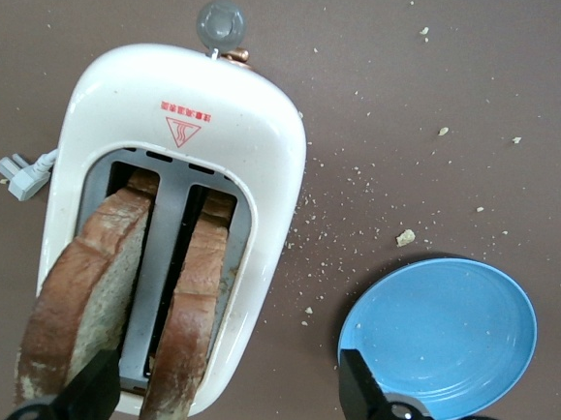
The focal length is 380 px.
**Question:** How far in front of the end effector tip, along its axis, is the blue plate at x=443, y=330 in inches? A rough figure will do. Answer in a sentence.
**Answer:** The along-axis distance from the fingertips to the blue plate works out to 9 inches.

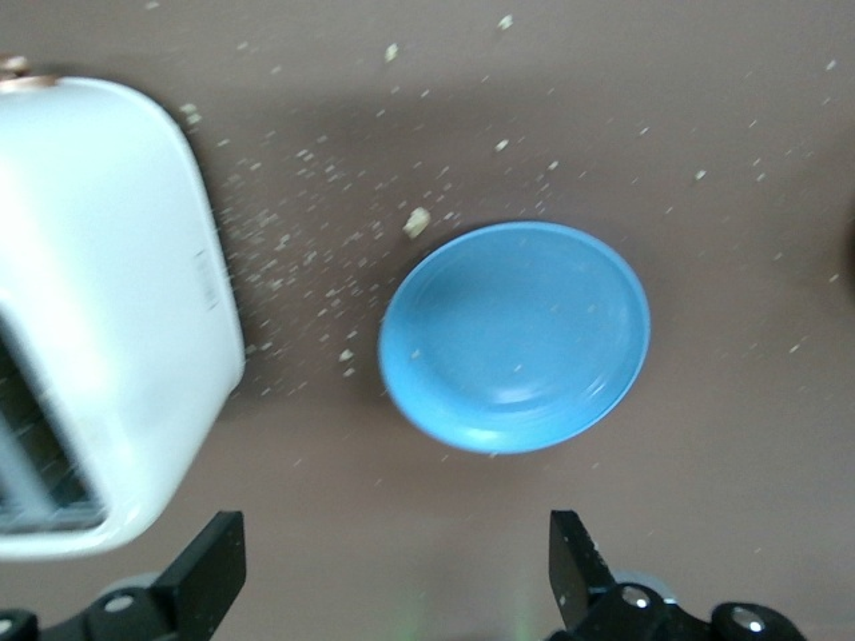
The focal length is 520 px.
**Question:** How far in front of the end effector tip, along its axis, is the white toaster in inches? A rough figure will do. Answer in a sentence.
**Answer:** The along-axis distance from the fingertips to the white toaster works out to 3 inches.

